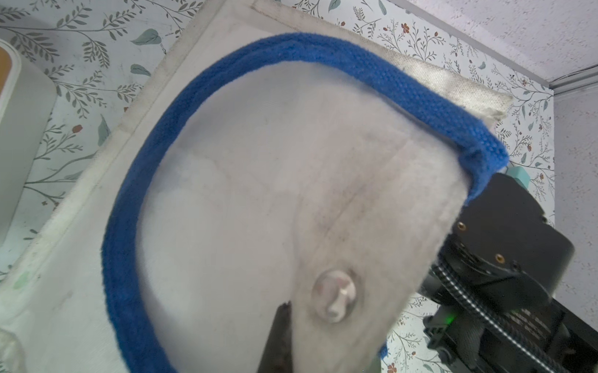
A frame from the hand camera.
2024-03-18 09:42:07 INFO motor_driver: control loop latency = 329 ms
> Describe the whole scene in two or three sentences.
A pale, slightly grubby flap edged with blue fabric trim fills most of the view, with a shiny round metal fastener near its lower part. Behind it is a surface patterned with leaves and sprigs on a light background. Black mechanical equipment with a ribbed cable and a small green glow sits at the lower right.
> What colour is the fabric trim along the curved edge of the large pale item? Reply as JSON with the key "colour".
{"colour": "blue"}
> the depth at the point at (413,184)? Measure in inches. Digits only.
3.1
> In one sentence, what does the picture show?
It shows a close-up of a pale, blue-trimmed item in front of a leafy patterned surface, with black machinery to one side.
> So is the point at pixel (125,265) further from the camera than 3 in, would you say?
yes
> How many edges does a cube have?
A cube has 12 edges.
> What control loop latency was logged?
The logged control loop latency was 329 ms.
